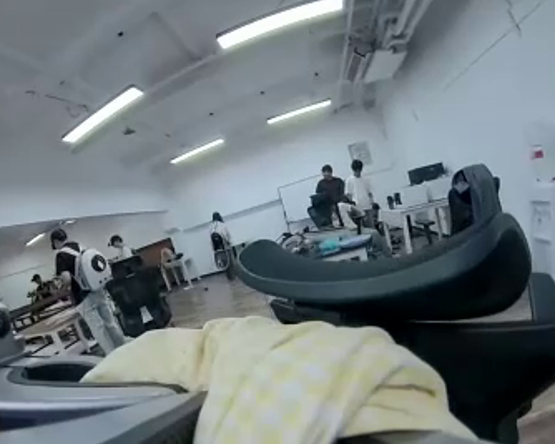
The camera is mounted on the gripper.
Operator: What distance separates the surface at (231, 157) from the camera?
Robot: 17.4 ft
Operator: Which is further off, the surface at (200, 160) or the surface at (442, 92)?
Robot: the surface at (200, 160)
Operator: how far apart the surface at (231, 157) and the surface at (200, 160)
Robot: 2.3 ft
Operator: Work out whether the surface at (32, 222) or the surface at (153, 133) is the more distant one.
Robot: the surface at (153, 133)
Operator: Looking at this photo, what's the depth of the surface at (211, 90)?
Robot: 12.9 ft
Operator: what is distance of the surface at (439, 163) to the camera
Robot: 10.9 ft
